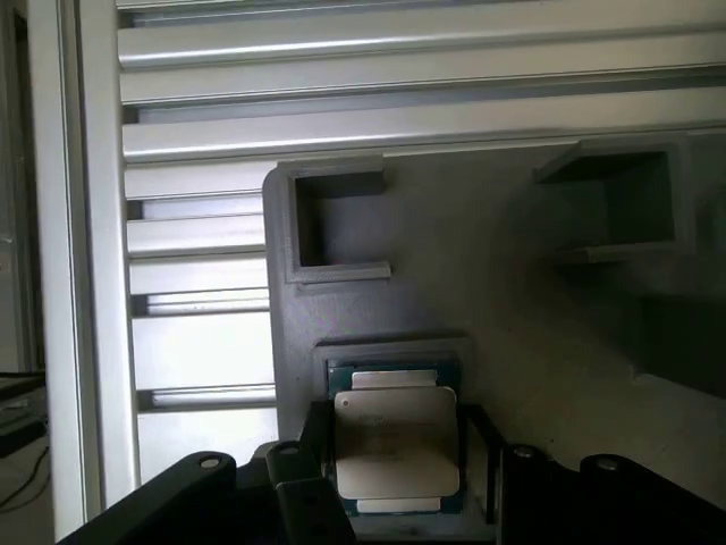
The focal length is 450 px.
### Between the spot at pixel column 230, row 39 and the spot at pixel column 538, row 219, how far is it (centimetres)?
14.3 cm.

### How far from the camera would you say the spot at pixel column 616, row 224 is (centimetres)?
16.5 cm.

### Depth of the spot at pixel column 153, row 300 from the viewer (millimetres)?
184 mm.

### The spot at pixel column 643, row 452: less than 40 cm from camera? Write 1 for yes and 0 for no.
1

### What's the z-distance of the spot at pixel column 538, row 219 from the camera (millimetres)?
171 mm.

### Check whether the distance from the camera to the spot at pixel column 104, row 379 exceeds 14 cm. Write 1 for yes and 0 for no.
1

